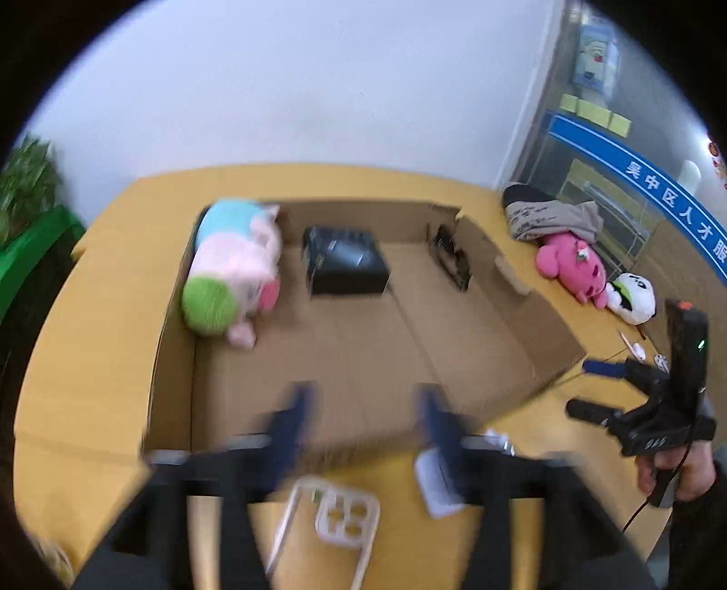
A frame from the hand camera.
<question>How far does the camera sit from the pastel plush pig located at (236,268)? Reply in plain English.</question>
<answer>I'd estimate 22.9 centimeters.</answer>
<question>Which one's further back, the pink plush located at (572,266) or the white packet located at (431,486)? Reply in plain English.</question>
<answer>The pink plush, it's more distant.</answer>
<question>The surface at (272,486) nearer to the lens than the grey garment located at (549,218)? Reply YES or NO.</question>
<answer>YES</answer>
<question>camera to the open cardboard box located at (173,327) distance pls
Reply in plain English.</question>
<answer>I'd say 20.3 centimeters.</answer>
